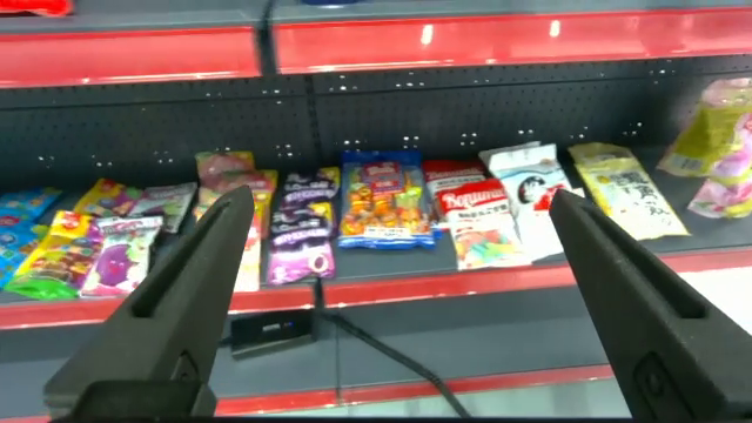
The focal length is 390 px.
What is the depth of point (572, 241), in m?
0.12
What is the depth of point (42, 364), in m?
0.94
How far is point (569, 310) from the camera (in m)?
1.01
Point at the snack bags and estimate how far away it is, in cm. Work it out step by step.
Location: (376, 201)
Opposite edges: (342, 199), (425, 199)
Size in pixels = 425 - 342 = 83 px
True size ≈ 15.0 cm
Depth = focal length · true size / size in pixels = 390 · 15.0 / 83 = 70.5 cm
